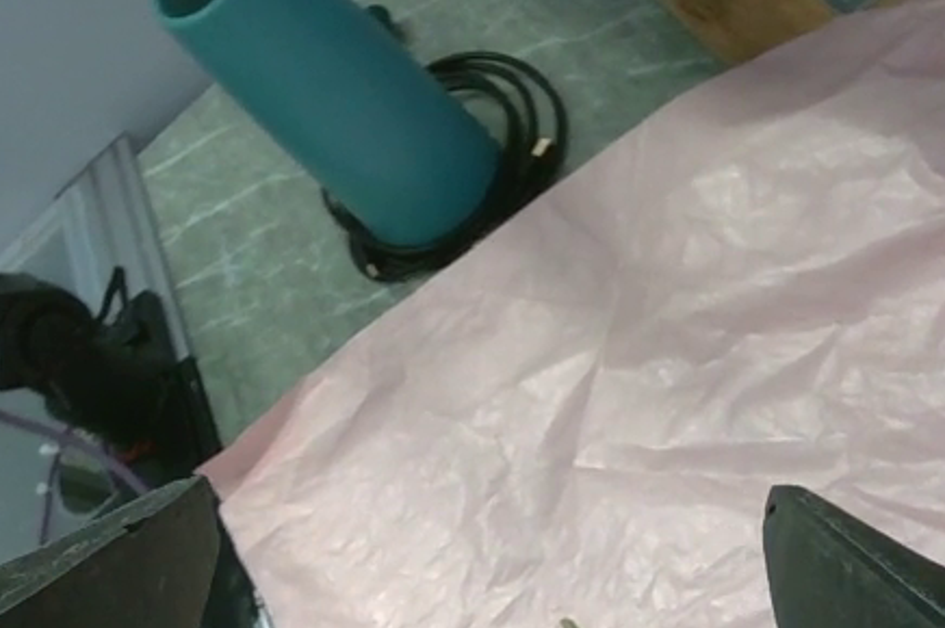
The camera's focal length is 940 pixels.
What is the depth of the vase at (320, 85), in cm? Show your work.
Real span ≈ 8.5 cm
Edge pixels: (270, 136), (382, 24)
Apparent span = √((382 - 270)² + (136 - 24)²) = 158 px
Distance = focal length · real span / apparent span = 940 · 8.5 / 158 = 50.6 cm
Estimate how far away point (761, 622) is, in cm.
42.7
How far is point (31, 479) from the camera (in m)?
0.739
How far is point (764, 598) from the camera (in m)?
0.429
